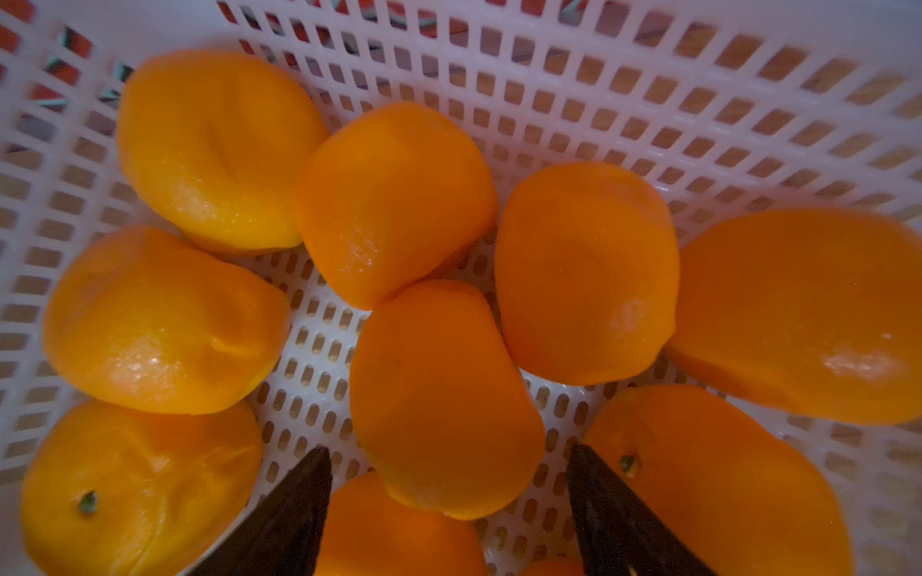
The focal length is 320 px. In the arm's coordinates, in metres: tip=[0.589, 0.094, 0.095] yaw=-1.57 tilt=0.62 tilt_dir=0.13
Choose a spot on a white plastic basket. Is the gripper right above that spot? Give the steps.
White plastic basket: at (757, 102)
Spot straight below the gripper: (453, 464)
Error right in the picture ≈ 0.083 m
Error up in the picture ≈ 0.092 m
Picture right, in the arm's axes = (cos(yaw), sin(yaw)) = (cos(-1.57), sin(-1.57)) = (0.001, -1.000)
Picture up, in the arm's axes = (-sin(yaw), cos(yaw)) = (1.000, 0.001)
Move = error right × picture right + error up × picture up = 0.083 × (0.001, -1.000) + 0.092 × (1.000, 0.001) = (0.092, -0.083) m
Target = tip + move = (0.589, 0.094) + (0.092, -0.083) = (0.681, 0.011) m
Length of the move = √(0.092² + (-0.083)²) = 0.124 m
Lined up (within 0.02 m)? 0.124 ≥ 0.02, so no
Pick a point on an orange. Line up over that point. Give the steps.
Orange: at (164, 334)
Spot straight below the gripper: (453, 464)
Error right in the picture ≈ -0.096 m
Error up in the picture ≈ 0.035 m
Picture right, in the arm's axes = (cos(yaw), sin(yaw)) = (cos(-1.57), sin(-1.57)) = (0.001, -1.000)
Picture up, in the arm's axes = (-sin(yaw), cos(yaw)) = (1.000, 0.001)
Move = error right × picture right + error up × picture up = -0.096 × (0.001, -1.000) + 0.035 × (1.000, 0.001) = (0.035, 0.096) m
Target = tip + move = (0.589, 0.094) + (0.035, 0.096) = (0.624, 0.190) m
Length of the move = √(0.035² + 0.096²) = 0.102 m
Already lined up (within 0.02 m)? 0.102 ≥ 0.02, so no
